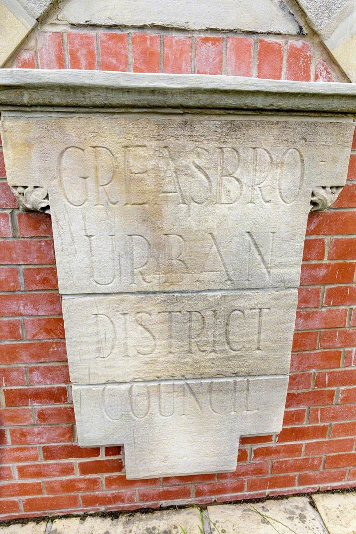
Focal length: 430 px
How big is the stone block located at x=178, y=336 along its longest side, in meters?
around 0.72 m
Which object is physically larger, the scroll carving located at x=32, y=198 or the red brick located at x=35, y=395?
the red brick
Let me know the depth of the red brick located at x=35, y=395. [meters]
around 1.48 m
